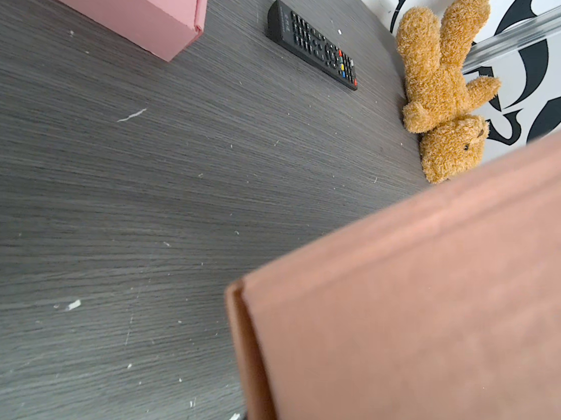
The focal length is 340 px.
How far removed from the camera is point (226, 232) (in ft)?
0.909

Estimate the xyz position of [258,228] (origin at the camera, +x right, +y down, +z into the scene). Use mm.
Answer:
(-18, 14, 303)

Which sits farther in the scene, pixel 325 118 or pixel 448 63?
pixel 448 63

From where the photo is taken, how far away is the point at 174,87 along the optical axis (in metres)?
0.262

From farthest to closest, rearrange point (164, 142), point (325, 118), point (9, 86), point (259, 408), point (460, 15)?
point (460, 15) > point (325, 118) > point (164, 142) > point (9, 86) > point (259, 408)

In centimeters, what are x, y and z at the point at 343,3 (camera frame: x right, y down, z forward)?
(10.1, -30.4, 50.6)

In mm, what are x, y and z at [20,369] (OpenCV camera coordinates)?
(-126, 72, 178)

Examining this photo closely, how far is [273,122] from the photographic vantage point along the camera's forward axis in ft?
1.113

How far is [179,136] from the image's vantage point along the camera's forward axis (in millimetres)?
260

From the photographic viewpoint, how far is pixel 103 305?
20.7 cm

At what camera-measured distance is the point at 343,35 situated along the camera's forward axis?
48.7 centimetres

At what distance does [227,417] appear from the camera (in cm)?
25.3

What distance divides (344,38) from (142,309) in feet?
1.434

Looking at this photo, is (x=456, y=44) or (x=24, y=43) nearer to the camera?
(x=24, y=43)

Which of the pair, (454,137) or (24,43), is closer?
(24,43)

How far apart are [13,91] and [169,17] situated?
9.9 cm

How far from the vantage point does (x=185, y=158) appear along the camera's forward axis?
26.0 cm

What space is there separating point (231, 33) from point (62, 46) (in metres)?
0.152

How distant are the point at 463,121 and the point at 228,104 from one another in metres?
0.481

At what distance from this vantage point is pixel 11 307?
7.00 inches

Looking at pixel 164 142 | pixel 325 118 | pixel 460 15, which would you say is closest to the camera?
pixel 164 142

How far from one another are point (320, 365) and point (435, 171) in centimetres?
64.5

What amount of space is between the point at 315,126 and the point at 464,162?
0.363 m
